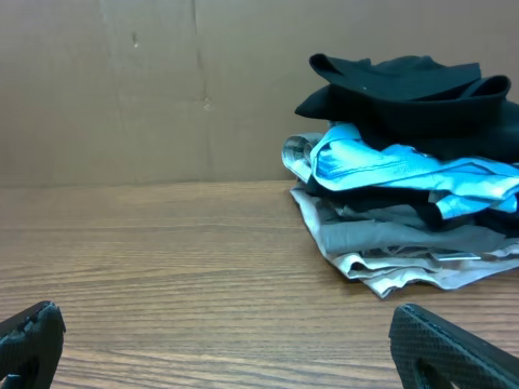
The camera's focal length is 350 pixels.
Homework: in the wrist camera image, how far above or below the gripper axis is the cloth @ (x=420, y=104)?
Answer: Up: 17 millimeters
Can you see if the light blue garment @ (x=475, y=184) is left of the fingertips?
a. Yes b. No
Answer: b
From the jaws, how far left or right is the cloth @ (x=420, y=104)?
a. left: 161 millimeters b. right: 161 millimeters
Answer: b
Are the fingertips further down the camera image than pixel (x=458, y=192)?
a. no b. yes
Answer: b
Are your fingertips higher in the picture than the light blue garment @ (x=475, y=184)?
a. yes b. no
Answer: b
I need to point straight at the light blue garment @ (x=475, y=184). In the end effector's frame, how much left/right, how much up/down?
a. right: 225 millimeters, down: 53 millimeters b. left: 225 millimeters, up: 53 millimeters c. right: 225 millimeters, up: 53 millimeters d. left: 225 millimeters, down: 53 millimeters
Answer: a
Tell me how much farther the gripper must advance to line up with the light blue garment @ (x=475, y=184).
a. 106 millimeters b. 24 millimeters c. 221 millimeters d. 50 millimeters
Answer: c
